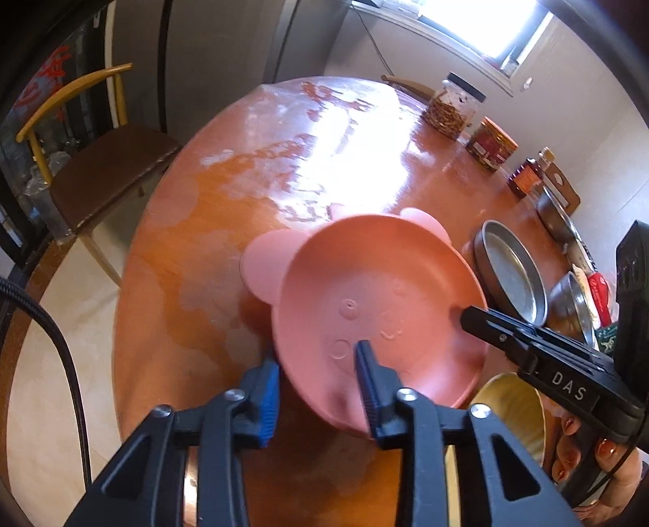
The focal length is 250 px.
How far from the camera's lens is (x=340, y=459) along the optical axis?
0.111 m

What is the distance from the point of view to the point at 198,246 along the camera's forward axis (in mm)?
142

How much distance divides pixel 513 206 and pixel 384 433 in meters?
0.521

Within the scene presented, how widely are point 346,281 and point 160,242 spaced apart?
0.124m

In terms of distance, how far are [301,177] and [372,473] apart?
22.4 centimetres

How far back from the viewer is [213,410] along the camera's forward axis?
67 millimetres

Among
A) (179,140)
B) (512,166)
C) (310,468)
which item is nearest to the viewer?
(310,468)

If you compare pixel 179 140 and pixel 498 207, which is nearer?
pixel 498 207

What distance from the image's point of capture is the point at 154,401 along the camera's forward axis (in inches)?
3.78

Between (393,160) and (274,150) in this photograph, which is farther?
(393,160)

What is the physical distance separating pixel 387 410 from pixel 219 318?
0.323ft

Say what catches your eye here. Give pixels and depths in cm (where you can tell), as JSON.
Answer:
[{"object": "yellow bowl", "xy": [511, 414], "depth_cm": 14.4}, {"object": "chair", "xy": [102, 162]}, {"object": "pink plate", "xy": [377, 300], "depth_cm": 16.0}]

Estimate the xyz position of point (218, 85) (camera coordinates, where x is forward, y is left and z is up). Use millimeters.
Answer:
(592, 354, 675)

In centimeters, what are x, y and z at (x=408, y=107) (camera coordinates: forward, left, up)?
(43.2, -19.5, 39.4)

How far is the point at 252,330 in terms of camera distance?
13.1 cm

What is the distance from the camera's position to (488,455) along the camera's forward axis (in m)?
0.045

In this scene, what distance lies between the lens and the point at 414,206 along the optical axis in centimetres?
23.1

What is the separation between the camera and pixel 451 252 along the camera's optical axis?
0.170 m
